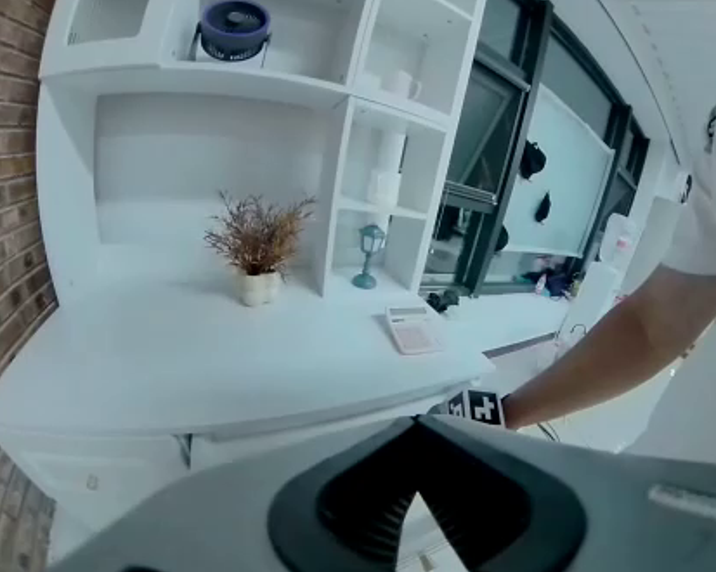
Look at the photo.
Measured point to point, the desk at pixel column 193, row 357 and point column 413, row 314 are 48 centimetres apart.
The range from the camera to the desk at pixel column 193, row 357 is 45 centimetres.
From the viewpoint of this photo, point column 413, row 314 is 63 centimetres away.
